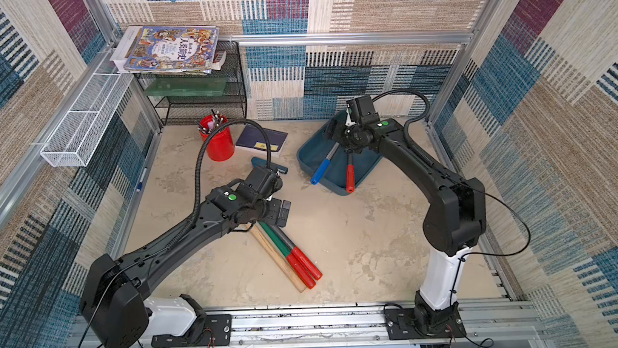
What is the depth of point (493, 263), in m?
0.905
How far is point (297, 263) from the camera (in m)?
0.839
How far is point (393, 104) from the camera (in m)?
1.226
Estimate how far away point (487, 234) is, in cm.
95.4
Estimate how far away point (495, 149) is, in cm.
90.6
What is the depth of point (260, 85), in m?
1.131
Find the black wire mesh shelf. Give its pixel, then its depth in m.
(234, 98), 1.170 m
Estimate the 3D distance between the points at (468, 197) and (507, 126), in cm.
47.2
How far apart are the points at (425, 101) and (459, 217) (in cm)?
35.0
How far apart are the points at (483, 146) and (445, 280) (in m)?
0.579
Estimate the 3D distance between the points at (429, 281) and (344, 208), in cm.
37.3
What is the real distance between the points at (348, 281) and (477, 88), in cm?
77.2
